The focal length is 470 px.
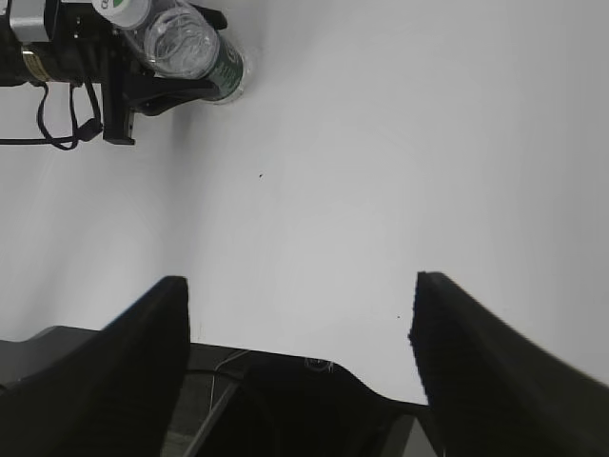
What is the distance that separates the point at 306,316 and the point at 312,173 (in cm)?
13.2

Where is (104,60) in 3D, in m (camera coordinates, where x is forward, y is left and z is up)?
(0.386, 0.166, 0.124)

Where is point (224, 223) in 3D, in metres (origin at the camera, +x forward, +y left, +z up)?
(0.463, 0.082, -0.012)

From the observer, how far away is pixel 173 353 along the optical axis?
107 mm

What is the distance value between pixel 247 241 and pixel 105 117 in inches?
6.53

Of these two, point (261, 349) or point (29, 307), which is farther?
point (29, 307)

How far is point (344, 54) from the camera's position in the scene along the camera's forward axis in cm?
44.1

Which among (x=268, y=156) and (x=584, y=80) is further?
(x=268, y=156)

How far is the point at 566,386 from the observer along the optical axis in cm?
7.2

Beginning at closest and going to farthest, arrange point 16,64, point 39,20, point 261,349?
point 39,20 < point 16,64 < point 261,349

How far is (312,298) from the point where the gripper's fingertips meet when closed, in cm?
30.9

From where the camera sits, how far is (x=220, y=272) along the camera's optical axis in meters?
0.46

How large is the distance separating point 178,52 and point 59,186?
258 mm

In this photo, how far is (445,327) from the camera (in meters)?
0.10

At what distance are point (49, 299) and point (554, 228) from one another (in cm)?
51.2

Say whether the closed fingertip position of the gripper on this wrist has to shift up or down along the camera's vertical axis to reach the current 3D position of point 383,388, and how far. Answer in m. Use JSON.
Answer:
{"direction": "down", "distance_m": 0.125}

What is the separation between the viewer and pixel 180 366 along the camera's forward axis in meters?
0.11

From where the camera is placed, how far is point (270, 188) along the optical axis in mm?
451

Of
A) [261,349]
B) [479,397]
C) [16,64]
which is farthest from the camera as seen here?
[261,349]

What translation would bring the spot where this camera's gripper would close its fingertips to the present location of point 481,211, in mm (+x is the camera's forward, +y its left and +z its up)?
(265, -145, 25)

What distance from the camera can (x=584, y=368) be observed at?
35.0cm

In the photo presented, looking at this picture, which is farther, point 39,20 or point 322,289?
point 322,289

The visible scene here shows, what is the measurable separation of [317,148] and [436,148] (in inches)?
4.25

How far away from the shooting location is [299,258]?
43.4 cm

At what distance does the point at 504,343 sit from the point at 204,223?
0.41 m

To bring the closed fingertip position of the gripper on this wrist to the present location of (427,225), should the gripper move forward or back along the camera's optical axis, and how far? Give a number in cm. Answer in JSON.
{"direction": "forward", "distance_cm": 27.8}

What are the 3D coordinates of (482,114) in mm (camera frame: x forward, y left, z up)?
(394, -148, 81)
